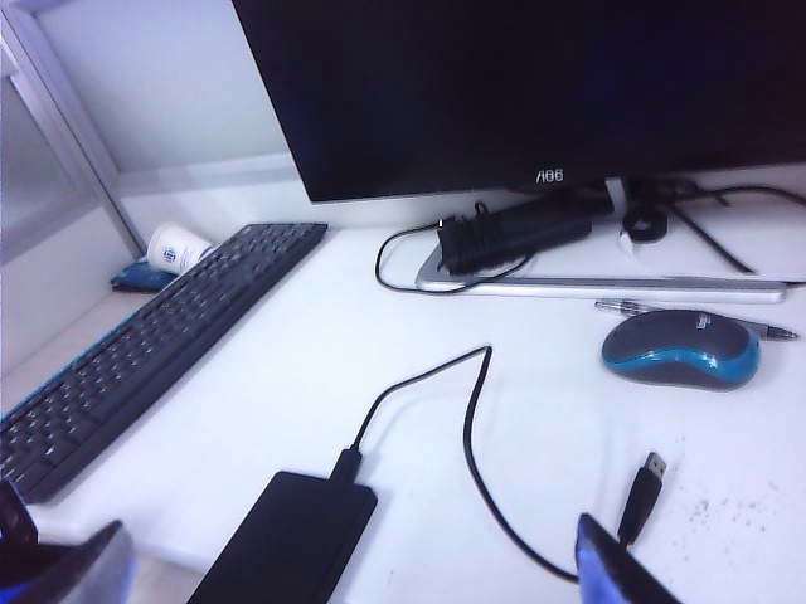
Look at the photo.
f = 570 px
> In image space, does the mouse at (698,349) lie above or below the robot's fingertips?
Above
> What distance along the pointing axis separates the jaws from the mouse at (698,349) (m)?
Approx. 0.236 m
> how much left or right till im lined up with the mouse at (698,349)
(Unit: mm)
Right by 186 mm
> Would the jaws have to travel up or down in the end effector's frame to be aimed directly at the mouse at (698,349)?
Down
